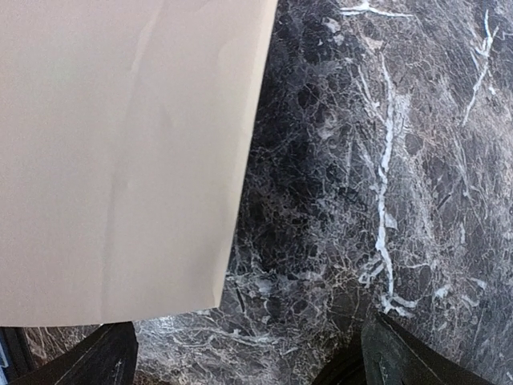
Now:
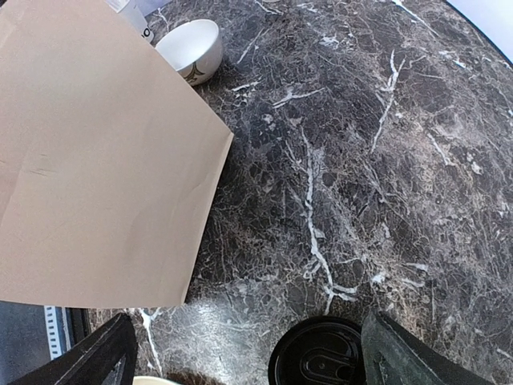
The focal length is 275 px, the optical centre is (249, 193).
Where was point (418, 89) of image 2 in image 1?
[510, 69]
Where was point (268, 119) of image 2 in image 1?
[332, 27]
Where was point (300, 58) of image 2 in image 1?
out of view
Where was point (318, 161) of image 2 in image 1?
[402, 113]
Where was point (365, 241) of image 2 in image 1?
[439, 243]
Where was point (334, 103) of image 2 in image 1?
[425, 40]
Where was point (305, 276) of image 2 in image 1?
[361, 280]
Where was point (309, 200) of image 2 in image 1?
[385, 169]
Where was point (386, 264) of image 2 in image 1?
[453, 276]
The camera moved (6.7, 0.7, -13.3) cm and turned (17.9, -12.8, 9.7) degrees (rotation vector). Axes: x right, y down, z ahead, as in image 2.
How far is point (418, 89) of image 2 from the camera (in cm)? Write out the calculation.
In image 1: (510, 69)
Lens distortion: too large to triangulate
Estimated depth ≈ 27.9 cm
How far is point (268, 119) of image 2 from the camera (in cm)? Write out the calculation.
In image 1: (332, 27)
Lens distortion: too large to triangulate
Estimated depth ≈ 33.3 cm
